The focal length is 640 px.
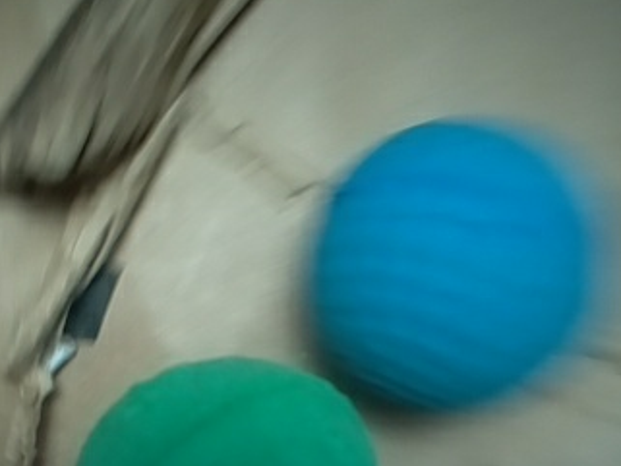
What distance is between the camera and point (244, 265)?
0.350 ft

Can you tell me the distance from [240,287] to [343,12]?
5.1 cm

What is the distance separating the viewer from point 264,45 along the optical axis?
0.114 m

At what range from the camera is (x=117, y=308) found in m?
0.103

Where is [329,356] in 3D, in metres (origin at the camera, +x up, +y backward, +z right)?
(-0.020, -0.104, 0.003)

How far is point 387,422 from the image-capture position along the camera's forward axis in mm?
102

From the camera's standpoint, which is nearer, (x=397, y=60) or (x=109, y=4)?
(x=109, y=4)

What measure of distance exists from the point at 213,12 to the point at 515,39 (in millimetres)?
52

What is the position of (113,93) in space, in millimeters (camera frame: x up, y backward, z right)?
(20, -91, -28)

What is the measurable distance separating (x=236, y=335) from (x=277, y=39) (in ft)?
0.168

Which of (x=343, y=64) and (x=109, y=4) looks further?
(x=343, y=64)

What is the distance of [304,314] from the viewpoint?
106 mm

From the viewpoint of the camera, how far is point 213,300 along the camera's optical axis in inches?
4.13

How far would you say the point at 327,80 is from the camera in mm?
114

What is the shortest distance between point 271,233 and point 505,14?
0.183 ft

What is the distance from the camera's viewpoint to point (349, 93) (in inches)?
4.50

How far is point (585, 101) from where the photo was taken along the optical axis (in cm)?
11.8

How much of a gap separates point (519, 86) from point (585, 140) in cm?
1.4

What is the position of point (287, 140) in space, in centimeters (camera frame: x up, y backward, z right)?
(1.6, -11.2, -0.4)

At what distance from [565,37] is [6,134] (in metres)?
0.095
